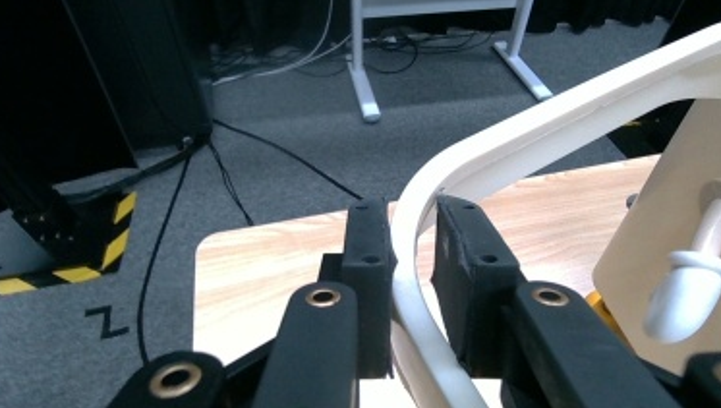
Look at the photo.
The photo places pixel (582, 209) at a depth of 517 millimetres.
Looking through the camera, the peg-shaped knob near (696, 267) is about 209 millimetres away.
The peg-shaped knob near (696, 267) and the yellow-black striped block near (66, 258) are 1406 millimetres apart.
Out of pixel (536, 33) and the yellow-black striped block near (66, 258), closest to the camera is the yellow-black striped block near (66, 258).
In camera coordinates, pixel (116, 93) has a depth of 1292 millimetres.
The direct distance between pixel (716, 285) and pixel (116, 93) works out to 1473 millimetres.
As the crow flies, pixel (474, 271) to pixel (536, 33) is 2449 millimetres.
